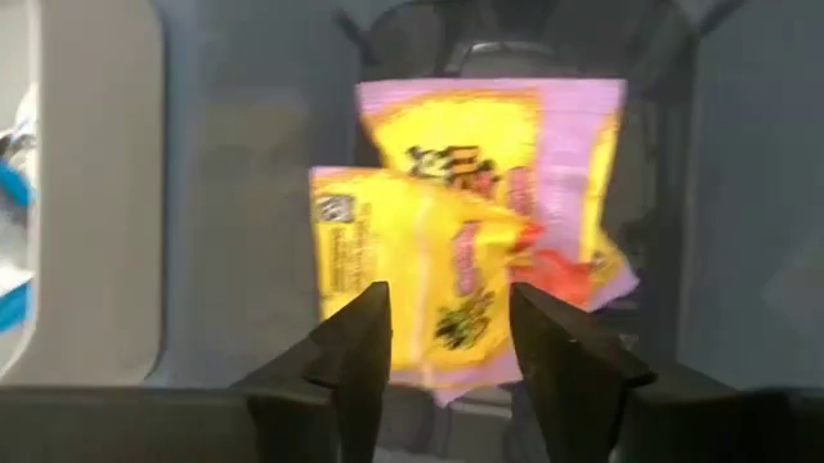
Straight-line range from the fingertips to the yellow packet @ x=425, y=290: 0.9in.
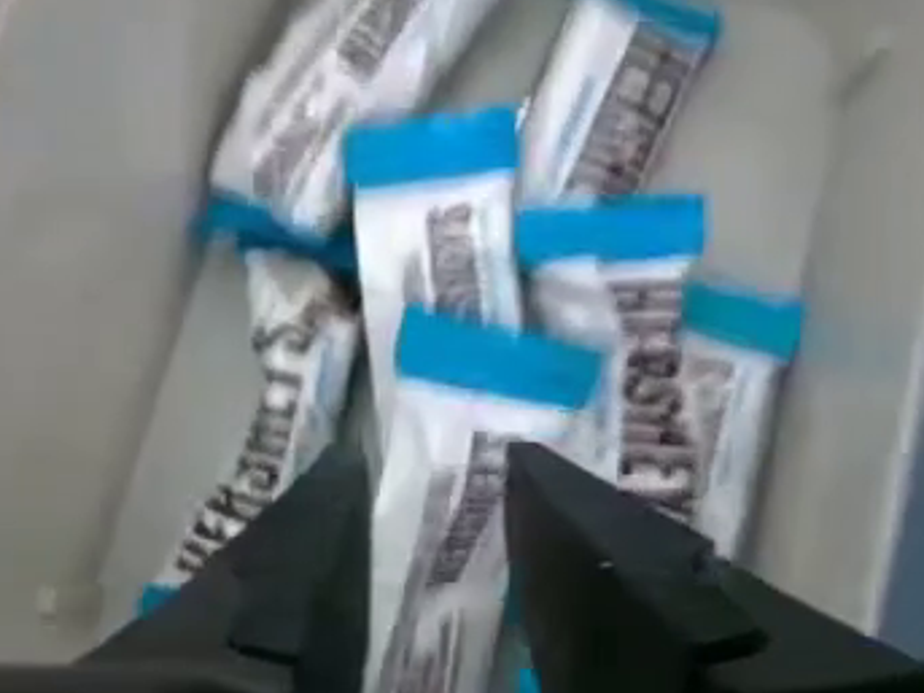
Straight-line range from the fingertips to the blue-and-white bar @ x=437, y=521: 1.0in.
